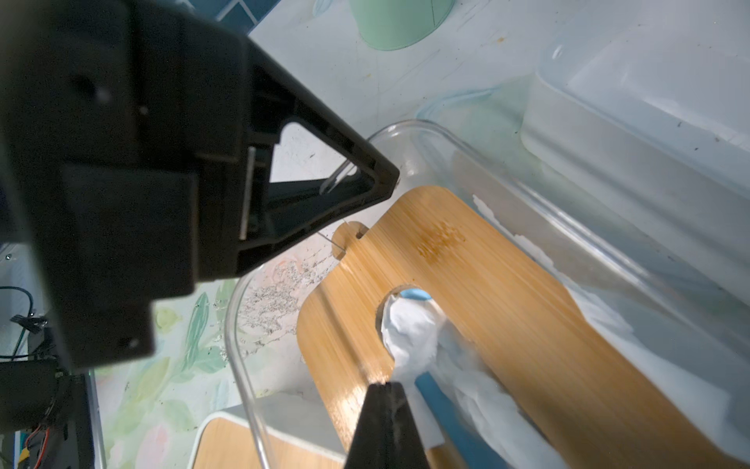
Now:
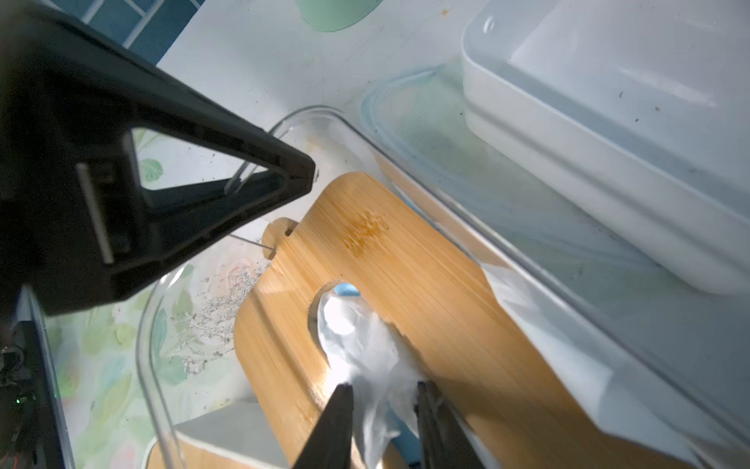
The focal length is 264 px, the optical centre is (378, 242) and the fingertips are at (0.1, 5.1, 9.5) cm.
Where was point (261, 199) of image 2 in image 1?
[352, 200]
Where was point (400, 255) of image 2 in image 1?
[477, 265]
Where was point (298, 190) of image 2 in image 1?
[380, 196]
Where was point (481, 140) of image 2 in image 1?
[536, 158]
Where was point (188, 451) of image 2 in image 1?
[239, 432]
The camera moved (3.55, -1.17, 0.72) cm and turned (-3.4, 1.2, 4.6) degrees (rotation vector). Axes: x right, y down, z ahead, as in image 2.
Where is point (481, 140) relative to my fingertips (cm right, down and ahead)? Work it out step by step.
In image 1: (536, 158)
Lens distortion: small
With the camera's turn undone = (536, 158) rotated by (3.4, -1.2, -4.6) degrees = (524, 129)
Parallax in x = 524 - 481 = 43 px
Pixels from centre = 524 - 378 = 146 px
Depth = (focal length × move right - pixels from centre × move ahead) / parallax = (264 × 3.55 - 146 × 0.72) / 43 = (937.2 - 105.12) / 43 = 832.08 / 43 = 19.4 cm
Right of the camera ≈ 7.5 cm
Down from the camera ≈ -6.9 cm
Offset = (right, down, depth) - fingertips = (7.5, -6.9, 19.4) - (0.1, 5.1, 9.5) = (7.4, -12.0, 9.9) cm
Would the fingertips close on that exact spot? no
